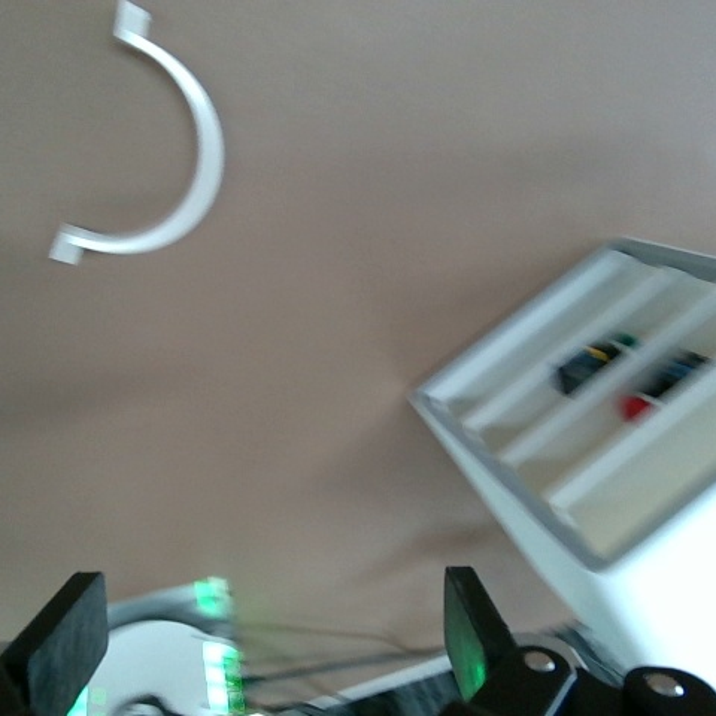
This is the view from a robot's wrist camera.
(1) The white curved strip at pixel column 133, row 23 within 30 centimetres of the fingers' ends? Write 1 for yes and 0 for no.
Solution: 0
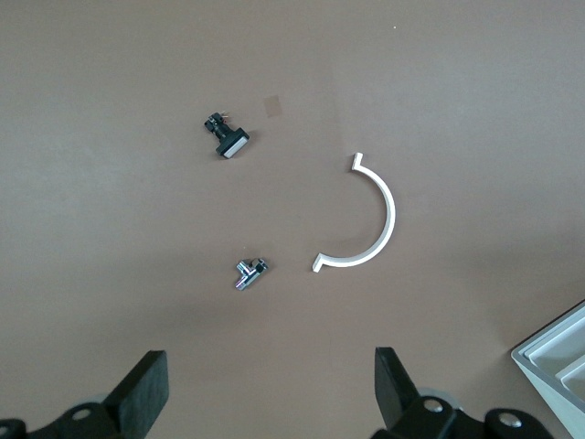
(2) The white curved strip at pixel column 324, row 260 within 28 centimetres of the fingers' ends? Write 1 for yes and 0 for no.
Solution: 0
